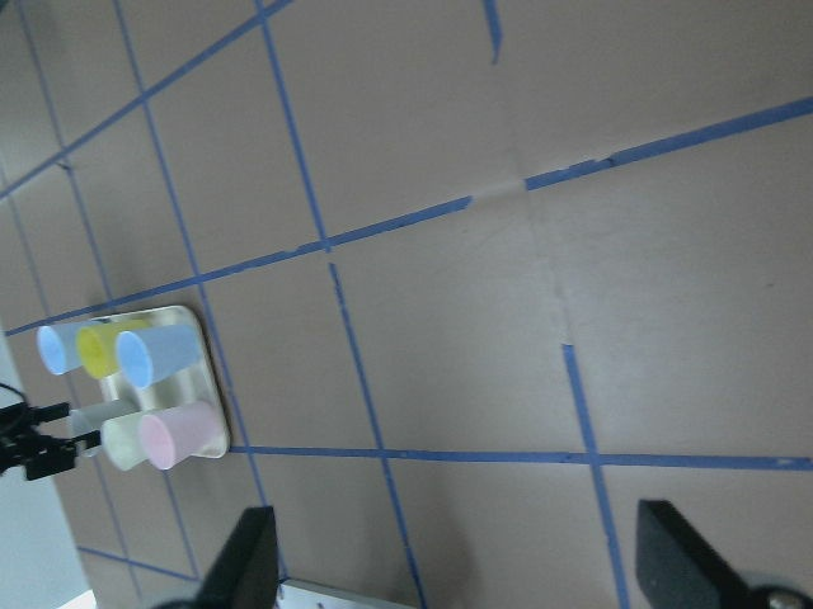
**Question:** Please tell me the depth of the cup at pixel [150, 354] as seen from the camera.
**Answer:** 0.732 m

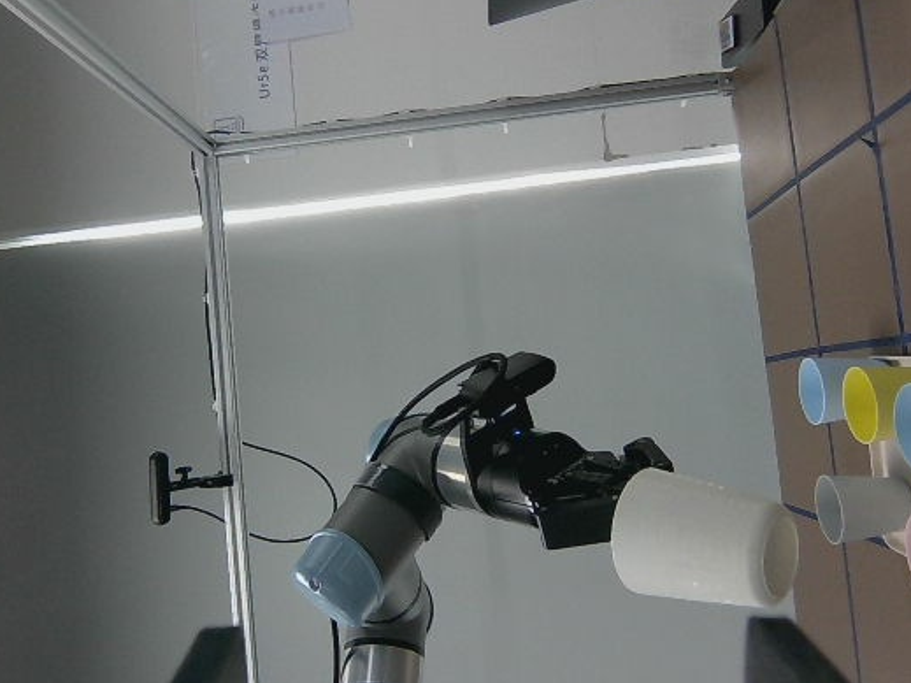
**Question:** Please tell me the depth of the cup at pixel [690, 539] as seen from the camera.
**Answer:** 0.493 m

